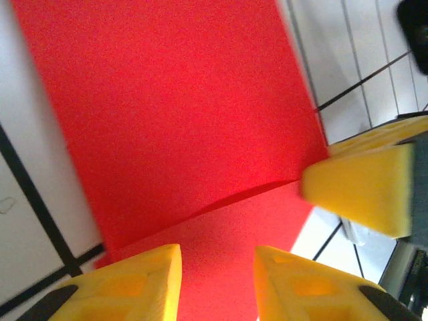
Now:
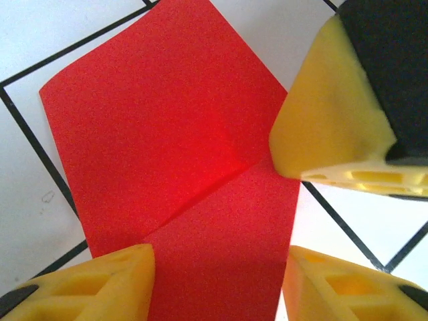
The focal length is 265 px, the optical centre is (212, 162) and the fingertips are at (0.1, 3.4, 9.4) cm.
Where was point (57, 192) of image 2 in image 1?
[20, 200]
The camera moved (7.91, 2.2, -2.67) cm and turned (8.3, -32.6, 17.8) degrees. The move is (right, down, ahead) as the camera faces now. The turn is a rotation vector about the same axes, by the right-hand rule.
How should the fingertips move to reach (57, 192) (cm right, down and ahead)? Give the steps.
Match in image 1: (20, 200)
Lens distortion: small
With the camera's turn undone = (20, 200) rotated by (-8.3, 32.6, -17.8) degrees = (214, 258)
Disparity in x = 214 - 57 = 157 px
Pixels from centre = 214 - 212 = 2 px
Depth = (focal length * move right - pixels from centre * move ahead) / disparity = (265 * 7.91 - 2 * (-2.67)) / 157 = (2096.15 - (-5.34)) / 157 = 2101.49 / 157 = 13.4 cm
Right of the camera = (x - centre x) * depth / focal length = (57 - 212) * 13.4 / 265 = -7.8 cm
Down from the camera = (y - centre y) * depth / focal length = (192 - 162) * 13.4 / 265 = 1.5 cm
Offset = (right, down, depth) - fingertips = (-7.8, 1.5, 13.4) - (0.1, 3.4, 9.4) = (-7.9, -1.9, 4.0) cm
Between the fingers? no
